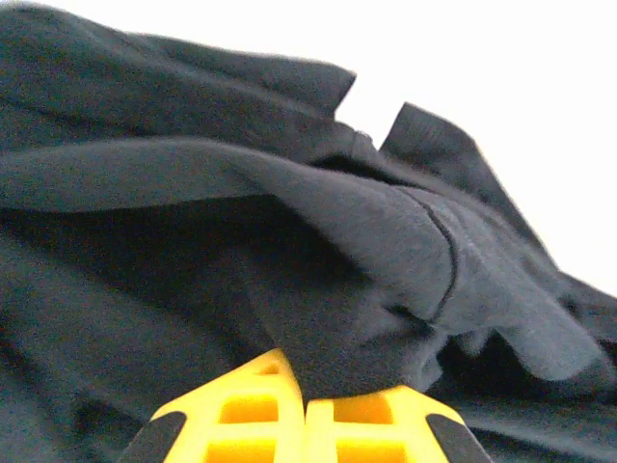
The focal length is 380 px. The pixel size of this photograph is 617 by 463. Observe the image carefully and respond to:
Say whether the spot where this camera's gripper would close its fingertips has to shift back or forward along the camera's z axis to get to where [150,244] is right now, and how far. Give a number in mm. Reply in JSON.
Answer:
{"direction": "forward", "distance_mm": 39}

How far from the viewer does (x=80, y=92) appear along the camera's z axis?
14.7cm

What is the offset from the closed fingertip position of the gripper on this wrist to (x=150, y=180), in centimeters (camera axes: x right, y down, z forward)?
(-4.5, -5.0, 1.7)

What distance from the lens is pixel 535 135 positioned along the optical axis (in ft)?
0.882

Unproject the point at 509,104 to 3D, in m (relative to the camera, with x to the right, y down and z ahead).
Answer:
(0.144, -0.090, 0.260)

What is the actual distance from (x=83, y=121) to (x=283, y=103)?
0.082 metres

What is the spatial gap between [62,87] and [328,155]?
10.8 cm

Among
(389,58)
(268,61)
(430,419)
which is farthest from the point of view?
(389,58)

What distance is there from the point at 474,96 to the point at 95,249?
24.0 cm

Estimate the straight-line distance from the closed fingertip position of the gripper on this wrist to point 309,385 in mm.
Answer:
22

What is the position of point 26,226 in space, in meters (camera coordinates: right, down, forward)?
(-0.093, -0.003, 0.127)

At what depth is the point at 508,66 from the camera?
0.261 m

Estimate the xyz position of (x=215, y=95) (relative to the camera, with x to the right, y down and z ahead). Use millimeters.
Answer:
(-36, -58, 157)

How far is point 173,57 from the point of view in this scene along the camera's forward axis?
16.7 cm

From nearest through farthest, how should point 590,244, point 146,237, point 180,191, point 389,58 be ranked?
point 180,191
point 146,237
point 389,58
point 590,244

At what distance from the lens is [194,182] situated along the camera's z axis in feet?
0.358

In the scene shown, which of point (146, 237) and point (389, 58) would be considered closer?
point (146, 237)

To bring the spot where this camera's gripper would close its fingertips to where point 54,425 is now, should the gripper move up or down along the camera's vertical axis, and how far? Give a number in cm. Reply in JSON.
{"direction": "down", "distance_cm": 2.8}

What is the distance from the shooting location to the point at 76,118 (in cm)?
14.8

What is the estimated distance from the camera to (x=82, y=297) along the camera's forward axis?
0.405 ft

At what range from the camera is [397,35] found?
8.92 inches

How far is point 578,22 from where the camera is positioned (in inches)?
11.43

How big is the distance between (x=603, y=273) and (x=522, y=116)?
141mm

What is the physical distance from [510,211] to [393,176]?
106mm

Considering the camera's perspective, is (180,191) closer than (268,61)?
Yes

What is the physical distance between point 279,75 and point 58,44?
91 millimetres
